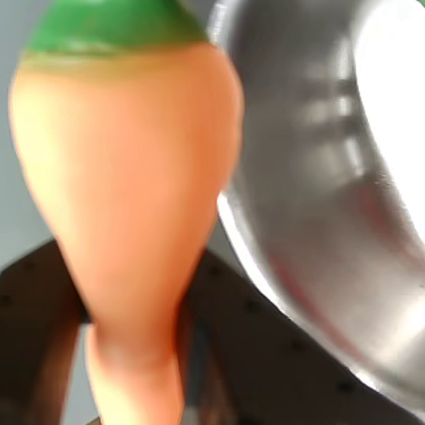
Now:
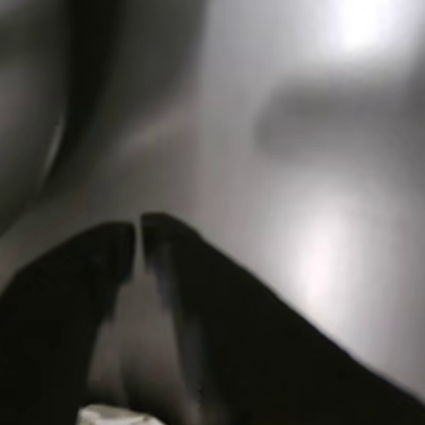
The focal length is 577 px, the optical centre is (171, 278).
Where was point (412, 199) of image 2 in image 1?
out of view
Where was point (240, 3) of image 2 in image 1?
out of view
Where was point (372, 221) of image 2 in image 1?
out of view
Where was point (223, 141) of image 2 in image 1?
out of view
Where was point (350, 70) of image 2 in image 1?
out of view
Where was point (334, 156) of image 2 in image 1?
out of view
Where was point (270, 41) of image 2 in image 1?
out of view
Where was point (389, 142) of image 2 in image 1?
out of view
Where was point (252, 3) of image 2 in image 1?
out of view
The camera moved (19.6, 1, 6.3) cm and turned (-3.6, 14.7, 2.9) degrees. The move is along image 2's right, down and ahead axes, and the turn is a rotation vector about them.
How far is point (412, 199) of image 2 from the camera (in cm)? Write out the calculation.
Match in image 1: out of view, so can't triangulate
Depth by eye ~ 12.8 cm
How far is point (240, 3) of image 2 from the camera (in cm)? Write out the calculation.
Match in image 1: out of view, so can't triangulate
Depth by eye ~ 12.7 cm
